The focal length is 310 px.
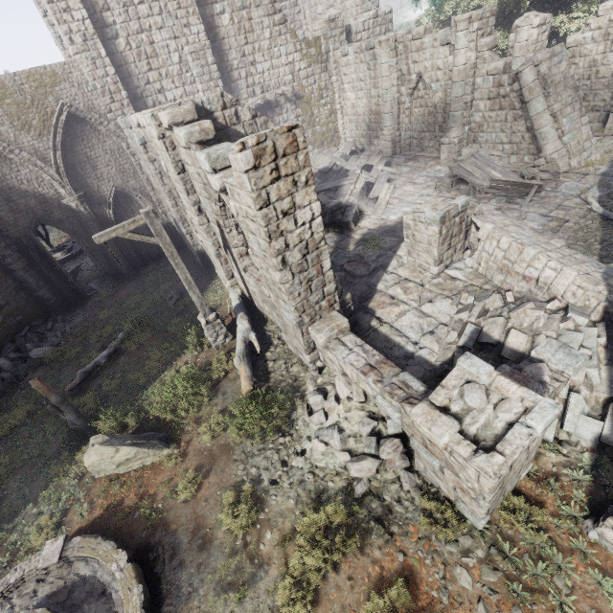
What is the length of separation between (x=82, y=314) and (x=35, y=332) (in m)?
2.03

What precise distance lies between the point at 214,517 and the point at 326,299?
5.14 m

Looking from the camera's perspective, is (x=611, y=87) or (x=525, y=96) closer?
(x=525, y=96)

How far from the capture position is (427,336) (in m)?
8.03

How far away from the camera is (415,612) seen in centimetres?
439

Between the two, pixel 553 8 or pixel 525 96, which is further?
pixel 553 8

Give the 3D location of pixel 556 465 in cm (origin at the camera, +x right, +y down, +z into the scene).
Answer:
(433, 275, 529)

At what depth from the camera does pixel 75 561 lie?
579cm

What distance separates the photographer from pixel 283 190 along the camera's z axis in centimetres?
565

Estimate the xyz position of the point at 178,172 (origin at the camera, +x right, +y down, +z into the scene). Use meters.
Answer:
(-3.88, -4.06, 9.30)

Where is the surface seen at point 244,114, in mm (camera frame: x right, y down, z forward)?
(-1990, -6187, 9875)

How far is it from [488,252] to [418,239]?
1963 millimetres

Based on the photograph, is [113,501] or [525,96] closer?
[113,501]

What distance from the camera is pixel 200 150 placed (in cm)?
762

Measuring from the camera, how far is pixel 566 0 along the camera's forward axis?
17.5 m

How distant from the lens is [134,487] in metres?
7.14

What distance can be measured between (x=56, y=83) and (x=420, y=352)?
1901 cm

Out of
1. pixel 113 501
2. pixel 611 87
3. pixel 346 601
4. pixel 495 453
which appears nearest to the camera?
pixel 495 453

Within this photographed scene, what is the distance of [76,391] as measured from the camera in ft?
35.5

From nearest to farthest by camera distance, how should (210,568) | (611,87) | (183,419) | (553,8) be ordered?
(210,568), (183,419), (611,87), (553,8)

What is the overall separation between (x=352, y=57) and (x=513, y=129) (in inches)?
439

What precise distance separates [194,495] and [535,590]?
238 inches

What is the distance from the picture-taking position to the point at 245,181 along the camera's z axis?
17.4ft
